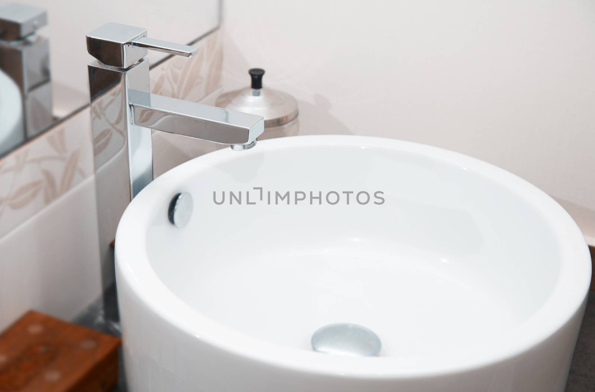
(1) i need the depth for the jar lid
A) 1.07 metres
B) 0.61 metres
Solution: A)
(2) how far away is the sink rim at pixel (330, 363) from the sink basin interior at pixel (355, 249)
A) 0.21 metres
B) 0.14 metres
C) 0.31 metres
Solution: C)
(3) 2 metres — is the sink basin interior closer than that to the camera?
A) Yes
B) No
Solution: A)
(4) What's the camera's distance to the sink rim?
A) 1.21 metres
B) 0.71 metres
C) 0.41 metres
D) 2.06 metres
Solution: B)
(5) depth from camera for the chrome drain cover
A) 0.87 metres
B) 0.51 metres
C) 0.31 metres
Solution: A)
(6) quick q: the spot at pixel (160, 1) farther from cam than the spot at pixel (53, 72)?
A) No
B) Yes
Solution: B)
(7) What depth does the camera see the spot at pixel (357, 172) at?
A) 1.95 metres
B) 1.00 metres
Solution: B)
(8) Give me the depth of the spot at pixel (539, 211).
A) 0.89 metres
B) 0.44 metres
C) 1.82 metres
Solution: A)
